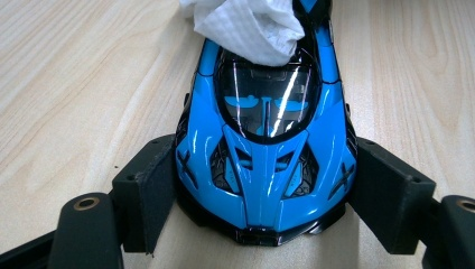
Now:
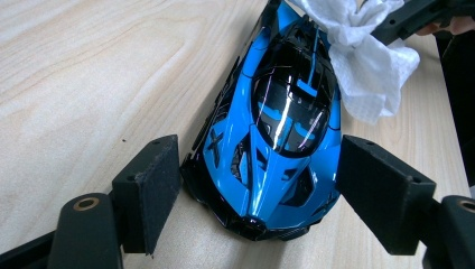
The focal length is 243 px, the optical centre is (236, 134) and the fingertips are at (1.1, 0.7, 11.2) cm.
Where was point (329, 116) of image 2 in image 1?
[320, 71]
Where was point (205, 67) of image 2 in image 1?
[185, 67]
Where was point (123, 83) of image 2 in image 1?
[108, 111]
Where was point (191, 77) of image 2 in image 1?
[172, 82]
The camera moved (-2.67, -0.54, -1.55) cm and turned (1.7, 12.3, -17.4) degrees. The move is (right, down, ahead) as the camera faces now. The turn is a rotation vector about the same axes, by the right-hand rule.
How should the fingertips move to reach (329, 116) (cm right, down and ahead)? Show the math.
Match in image 1: (320, 71)
Lens distortion: small
With the camera's turn undone = (320, 71) rotated by (-1.7, -12.3, 17.4) degrees = (278, 100)
Disparity in x = 278 - 329 = -51 px
Pixels from centre = 278 - 236 = 42 px
Depth = (focal length * move right - pixels from centre * move ahead) / disparity = (243 * (-2.67) - 42 * (-1.55)) / (-51) = (-648.81 - (-65.1)) / (-51) = -583.71 / (-51) = 11.4 cm
Right of the camera = (x - centre x) * depth / focal length = (329 - 236) * 11.4 / 243 = 4.4 cm
Down from the camera = (y - centre y) * depth / focal length = (116 - 134) * 11.4 / 243 = -0.8 cm
Offset = (right, down, depth) - fingertips = (4.4, -0.8, 11.4) - (1.1, 0.7, 11.2) = (3.3, -1.5, 0.2) cm
Between the fingers? maybe
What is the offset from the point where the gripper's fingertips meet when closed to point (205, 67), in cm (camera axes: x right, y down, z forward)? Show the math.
Match in image 1: (185, 67)
Lens distortion: small
With the camera's turn undone = (185, 67) rotated by (-1.7, -12.3, 17.4) degrees = (152, 50)
Disparity in x = 152 - 205 = -53 px
Pixels from centre = 152 - 236 = -84 px
Depth = (focal length * move right - pixels from centre * move ahead) / disparity = (243 * (-2.67) - (-84) * (-1.55)) / (-53) = (-648.81 - 130.2) / (-53) = -779.01 / (-53) = 14.7 cm
Right of the camera = (x - centre x) * depth / focal length = (205 - 236) * 14.7 / 243 = -1.9 cm
Down from the camera = (y - centre y) * depth / focal length = (67 - 134) * 14.7 / 243 = -4.1 cm
Offset = (right, down, depth) - fingertips = (-1.9, -4.1, 14.7) - (1.1, 0.7, 11.2) = (-3.0, -4.8, 3.5) cm
Between the fingers? no
